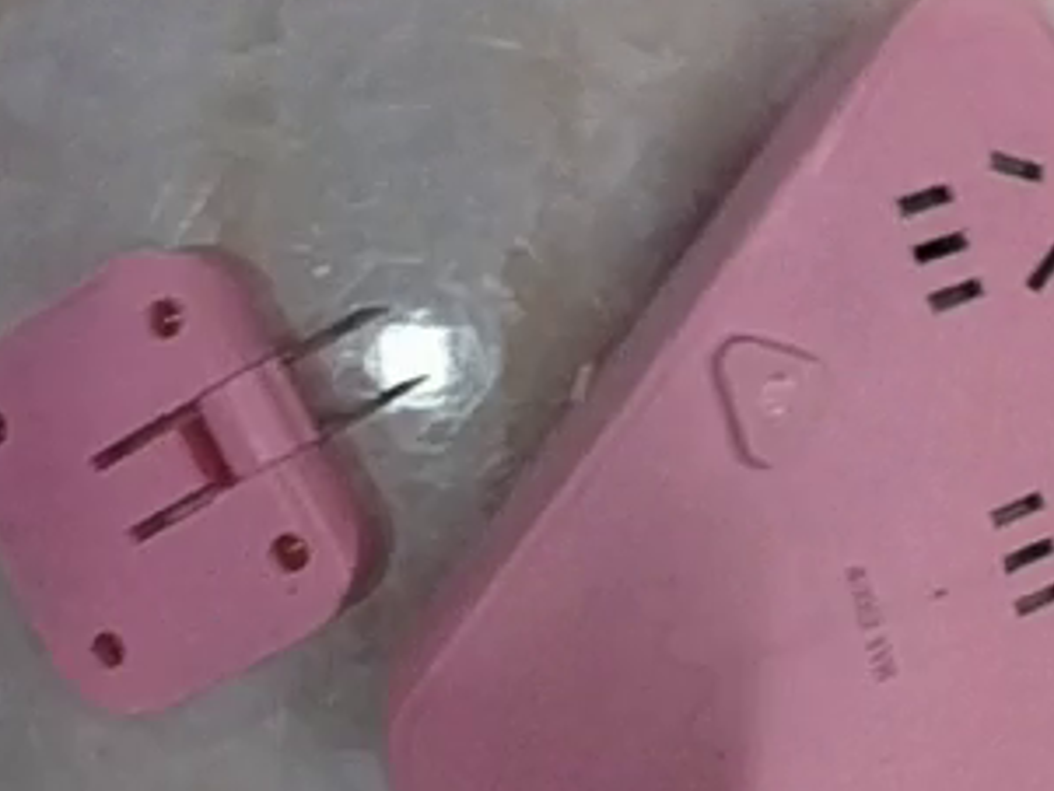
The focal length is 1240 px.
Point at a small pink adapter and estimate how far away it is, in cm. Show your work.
Location: (155, 477)
Endpoints: (103, 270), (296, 643)
Size in pixels = sqrt((296 - 103)**2 + (643 - 270)**2) = 420 px
Real size ~ 6.4 cm
Distance from the camera = focal length * real size / size in pixels = 1240 * 6.4 / 420 = 18.9 cm
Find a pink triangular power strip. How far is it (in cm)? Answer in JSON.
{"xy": [831, 628], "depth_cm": 15.0}
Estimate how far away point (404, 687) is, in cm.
14.9
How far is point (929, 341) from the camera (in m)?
0.151
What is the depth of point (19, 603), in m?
0.202
